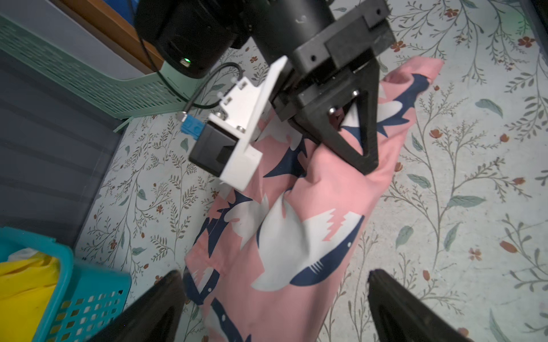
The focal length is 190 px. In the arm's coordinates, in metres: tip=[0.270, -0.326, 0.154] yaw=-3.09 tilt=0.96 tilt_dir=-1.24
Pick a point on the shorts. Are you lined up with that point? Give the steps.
Shorts: at (299, 236)
Going straight down, the gripper lands at: (305, 273)
Error right in the image: about -0.002 m
Error up in the image: about 0.025 m
Image right, in the arm's axes = (cos(yaw), sin(yaw)) = (cos(-3.09), sin(-3.09)) = (-0.999, -0.052)
Image up, in the arm's axes = (-sin(yaw), cos(yaw)) = (0.052, -0.999)
Move = error right * image right + error up * image up = -0.002 * (-0.999, -0.052) + 0.025 * (0.052, -0.999) = (0.003, -0.025) m
New position = tip + move = (0.270, -0.326) + (0.003, -0.025) = (0.273, -0.351) m
Length of the move = sqrt(0.003^2 + (-0.025)^2) = 0.025 m
Lined up (within 0.02 m)? 0.025 >= 0.02, so no
